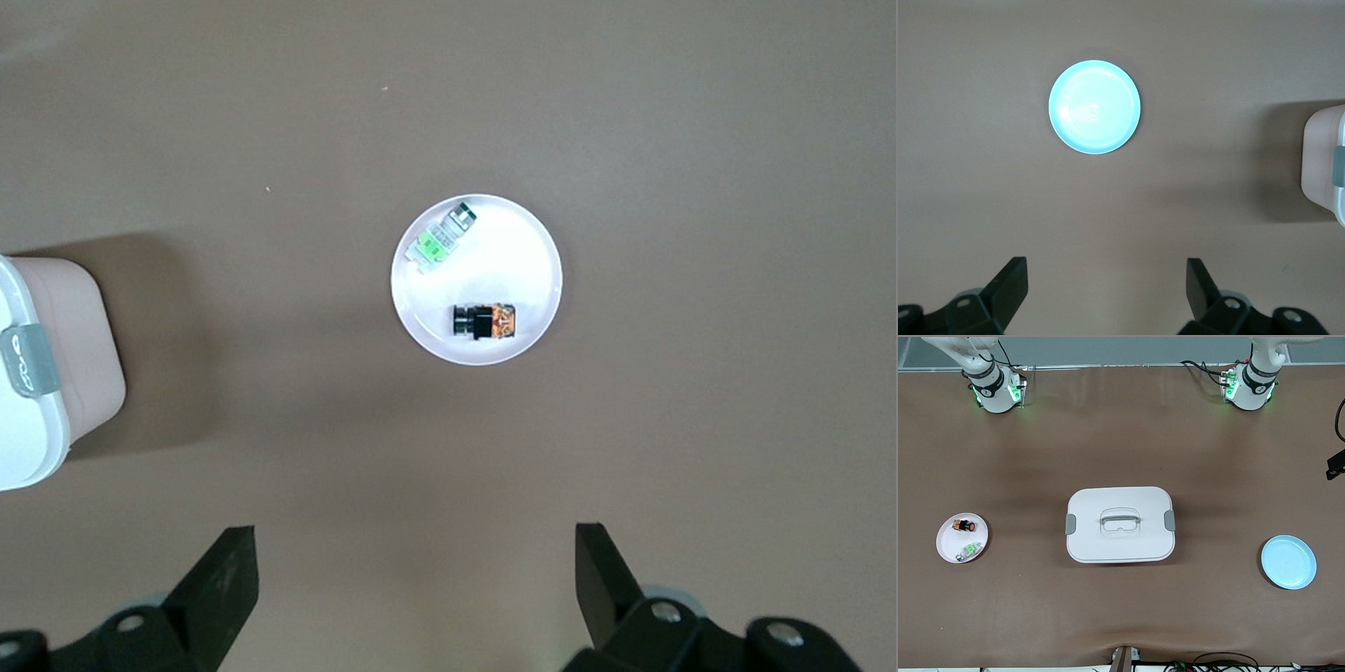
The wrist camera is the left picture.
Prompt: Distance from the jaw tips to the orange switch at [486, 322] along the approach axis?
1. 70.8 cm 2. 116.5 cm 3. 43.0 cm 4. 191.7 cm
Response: 3.

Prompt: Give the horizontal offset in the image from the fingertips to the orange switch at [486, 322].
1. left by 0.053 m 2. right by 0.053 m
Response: 2.

